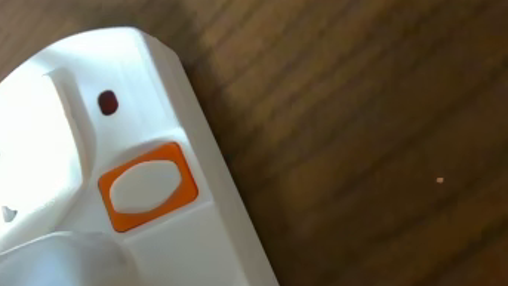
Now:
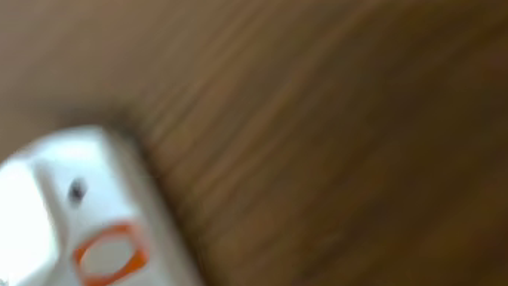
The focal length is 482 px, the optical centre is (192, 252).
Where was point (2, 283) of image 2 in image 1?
[8, 212]
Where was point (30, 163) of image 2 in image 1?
[49, 67]
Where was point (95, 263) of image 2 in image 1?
[128, 194]
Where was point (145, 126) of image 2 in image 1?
[195, 30]
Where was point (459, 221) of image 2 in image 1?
out of view
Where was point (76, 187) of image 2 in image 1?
[105, 100]
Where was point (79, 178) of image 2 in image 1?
[109, 89]
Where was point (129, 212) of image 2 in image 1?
[173, 134]
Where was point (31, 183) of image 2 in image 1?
[51, 90]
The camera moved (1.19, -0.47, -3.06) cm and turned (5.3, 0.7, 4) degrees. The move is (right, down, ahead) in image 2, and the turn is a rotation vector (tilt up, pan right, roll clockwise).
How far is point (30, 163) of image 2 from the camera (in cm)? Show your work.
In image 1: (49, 67)
Lens distortion: small
With the camera's turn undone = (49, 67) rotated by (-5.3, -0.7, -4) degrees = (36, 126)
Shift in y = 126 - 163 = -37 px
Pixels from centre = 126 - 252 = -126 px
Depth = (focal length · move down - pixels from centre · move ahead) / shift = (482 · (-0.47) - (-126) · (-3.06)) / (-37) = (-226.54 - 385.56) / (-37) = -612.1 / (-37) = 16.5 cm
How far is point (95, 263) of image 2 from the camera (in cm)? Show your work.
In image 1: (128, 194)
Lens distortion: small
With the camera's turn undone = (128, 194) rotated by (-5.3, -0.7, -4) degrees = (120, 244)
Shift in x = 120 - 95 = 25 px
Pixels from centre = 120 - 192 = -72 px
Depth = (focal length · move right - pixels from centre · move ahead) / shift = (482 · 1.19 - (-72) · (-3.06)) / 25 = (573.58 - 220.32) / 25 = 353.26 / 25 = 14.1 cm
